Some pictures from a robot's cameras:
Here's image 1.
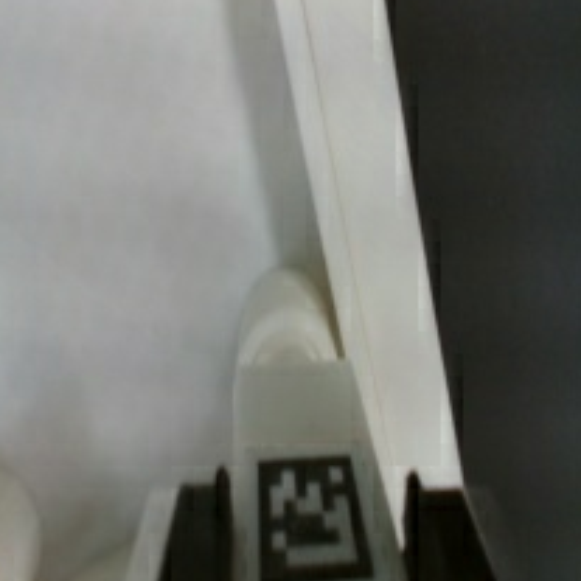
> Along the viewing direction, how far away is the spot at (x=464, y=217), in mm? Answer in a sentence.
The estimated depth of the spot at (x=464, y=217) from the camera is 158 mm.
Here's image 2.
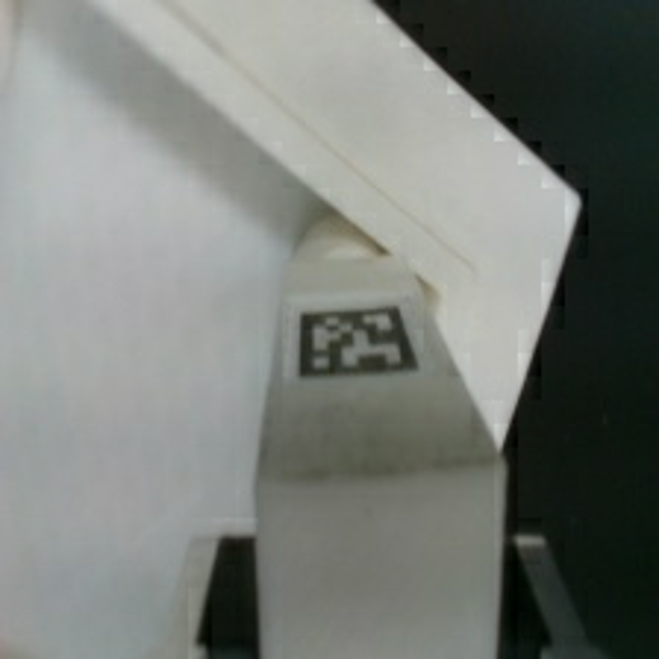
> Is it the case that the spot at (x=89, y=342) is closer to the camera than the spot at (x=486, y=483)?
no
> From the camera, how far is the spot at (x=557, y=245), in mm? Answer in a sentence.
The spot at (x=557, y=245) appears at a camera distance of 120 mm.
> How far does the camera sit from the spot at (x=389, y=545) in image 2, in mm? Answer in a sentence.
The range from the camera to the spot at (x=389, y=545) in image 2 is 62 mm.
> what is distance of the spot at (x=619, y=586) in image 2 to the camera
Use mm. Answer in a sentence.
From the lens, the spot at (x=619, y=586) in image 2 is about 172 mm away.
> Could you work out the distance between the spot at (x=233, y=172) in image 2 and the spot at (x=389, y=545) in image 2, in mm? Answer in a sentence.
distance from the spot at (x=233, y=172) in image 2 to the spot at (x=389, y=545) in image 2 is roughly 92 mm
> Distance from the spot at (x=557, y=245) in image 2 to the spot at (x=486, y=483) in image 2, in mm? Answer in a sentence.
The spot at (x=486, y=483) in image 2 and the spot at (x=557, y=245) in image 2 are 73 mm apart.
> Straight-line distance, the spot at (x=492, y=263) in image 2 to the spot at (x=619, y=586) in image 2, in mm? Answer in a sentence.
The 3D distance between the spot at (x=492, y=263) in image 2 and the spot at (x=619, y=586) in image 2 comes to 105 mm.
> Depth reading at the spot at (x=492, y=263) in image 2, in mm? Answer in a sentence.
From the look of it, the spot at (x=492, y=263) in image 2 is 119 mm from the camera.
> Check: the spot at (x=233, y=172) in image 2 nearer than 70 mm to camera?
no
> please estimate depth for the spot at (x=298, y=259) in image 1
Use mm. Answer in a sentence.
The image puts the spot at (x=298, y=259) in image 1 at a depth of 154 mm.
